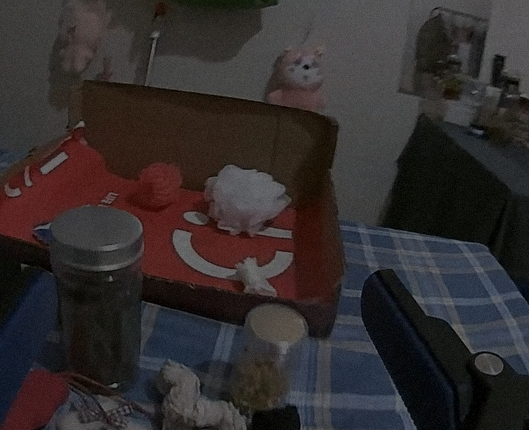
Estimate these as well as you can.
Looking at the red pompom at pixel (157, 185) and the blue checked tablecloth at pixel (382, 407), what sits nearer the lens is the blue checked tablecloth.
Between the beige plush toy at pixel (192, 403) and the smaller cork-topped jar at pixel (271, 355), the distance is 5.8 centimeters.
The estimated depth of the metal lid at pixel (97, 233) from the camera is 23.4 centimeters.
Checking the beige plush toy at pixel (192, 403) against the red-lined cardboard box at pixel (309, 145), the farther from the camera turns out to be the red-lined cardboard box.
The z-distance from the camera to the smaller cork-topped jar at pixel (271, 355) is 25.6 centimeters.
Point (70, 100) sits 53.3 centimeters from the camera.
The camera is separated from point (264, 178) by 51.3 centimeters.
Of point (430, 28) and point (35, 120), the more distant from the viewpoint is point (35, 120).
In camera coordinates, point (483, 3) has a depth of 119.3 centimeters.
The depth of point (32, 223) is 42.3 centimeters.
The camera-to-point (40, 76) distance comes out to 138.6 centimeters.
